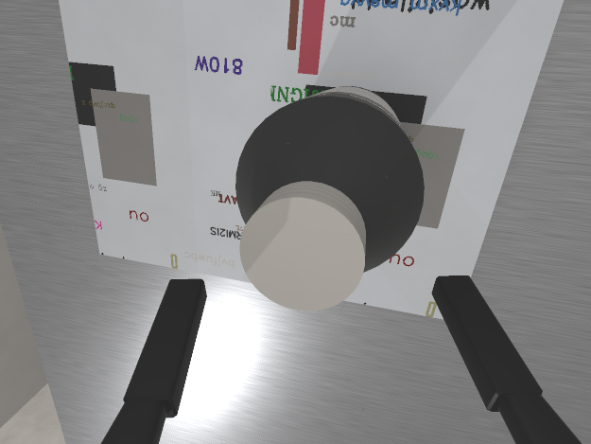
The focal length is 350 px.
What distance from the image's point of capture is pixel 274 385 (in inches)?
12.52

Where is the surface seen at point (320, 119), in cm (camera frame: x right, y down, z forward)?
(0.7, -3.1, 10.7)

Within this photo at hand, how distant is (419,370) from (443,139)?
18.1cm

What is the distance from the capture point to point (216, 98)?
0.228 meters

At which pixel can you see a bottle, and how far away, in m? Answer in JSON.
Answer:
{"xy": [315, 219], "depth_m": 0.078}

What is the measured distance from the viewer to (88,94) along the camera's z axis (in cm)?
24.5

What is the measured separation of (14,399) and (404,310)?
27.33 inches

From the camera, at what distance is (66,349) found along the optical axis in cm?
35.8

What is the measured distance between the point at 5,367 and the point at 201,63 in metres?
0.638

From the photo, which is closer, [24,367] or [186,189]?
[186,189]

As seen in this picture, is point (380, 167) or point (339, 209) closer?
point (339, 209)

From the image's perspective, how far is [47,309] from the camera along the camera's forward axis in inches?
13.40

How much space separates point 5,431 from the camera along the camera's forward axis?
103.1 cm

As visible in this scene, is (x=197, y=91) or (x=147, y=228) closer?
(x=197, y=91)

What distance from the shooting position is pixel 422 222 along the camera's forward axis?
0.761ft

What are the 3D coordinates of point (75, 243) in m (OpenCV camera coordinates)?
(-0.190, 0.019, 0.302)

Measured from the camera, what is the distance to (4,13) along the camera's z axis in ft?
0.776

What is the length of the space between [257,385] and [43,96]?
0.292 metres
